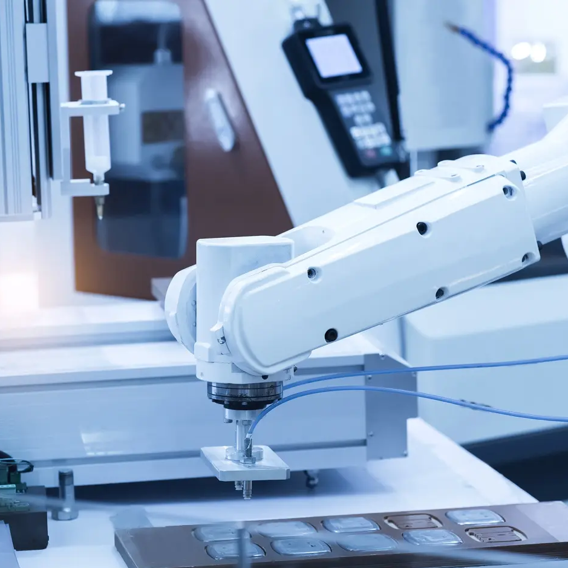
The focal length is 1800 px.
Query: Which of the two, the dispensing nozzle or the white plastic housing at (409,244), is further from the camera?
Result: The dispensing nozzle, it's more distant.
Query: how long the dispensing nozzle is? Round it.
Result: 16cm end to end.
Query: depth from camera for the metal mounting plate
Round it.
Result: 150cm.
Query: From end to end, how long is the metal mounting plate? Round it.
Result: 7cm, roughly.
Query: The metal mounting plate at (244,470) is how far from the dispensing nozzle at (95,130)? Round it.
Result: Close to 55cm.
